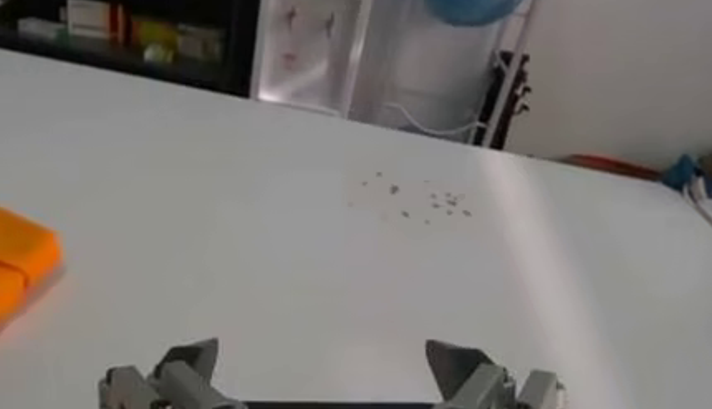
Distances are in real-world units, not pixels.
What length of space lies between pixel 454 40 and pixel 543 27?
28.9 centimetres

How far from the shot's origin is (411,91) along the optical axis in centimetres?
195.7

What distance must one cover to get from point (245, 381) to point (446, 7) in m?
1.380

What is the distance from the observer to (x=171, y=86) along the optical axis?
62.5 cm

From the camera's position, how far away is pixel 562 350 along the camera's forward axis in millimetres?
377

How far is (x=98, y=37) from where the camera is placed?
5.744 feet

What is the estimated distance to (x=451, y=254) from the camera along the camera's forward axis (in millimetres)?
447

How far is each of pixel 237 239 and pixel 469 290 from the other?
0.579 feet

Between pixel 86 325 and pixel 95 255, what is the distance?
6.5cm

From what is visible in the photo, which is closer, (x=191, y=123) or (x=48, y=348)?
(x=48, y=348)

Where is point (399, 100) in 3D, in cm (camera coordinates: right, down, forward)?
(14.8, -36.7, 195.8)

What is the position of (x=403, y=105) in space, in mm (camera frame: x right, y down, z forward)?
(161, -352, 1973)

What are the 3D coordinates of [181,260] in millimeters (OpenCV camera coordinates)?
(-122, 39, 365)

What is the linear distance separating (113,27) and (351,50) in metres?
0.846

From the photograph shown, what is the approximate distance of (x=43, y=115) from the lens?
1.644 feet

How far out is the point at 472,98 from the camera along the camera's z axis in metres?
1.961

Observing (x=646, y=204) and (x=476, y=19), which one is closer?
(x=646, y=204)

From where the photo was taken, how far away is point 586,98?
6.513 feet

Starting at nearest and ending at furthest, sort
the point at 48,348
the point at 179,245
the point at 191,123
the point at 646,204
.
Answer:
the point at 48,348 → the point at 179,245 → the point at 191,123 → the point at 646,204

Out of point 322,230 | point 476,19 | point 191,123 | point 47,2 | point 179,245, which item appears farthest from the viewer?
point 47,2

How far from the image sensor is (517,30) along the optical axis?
183.9cm

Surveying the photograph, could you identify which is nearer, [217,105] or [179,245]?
[179,245]

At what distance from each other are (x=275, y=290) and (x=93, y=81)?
0.391 m
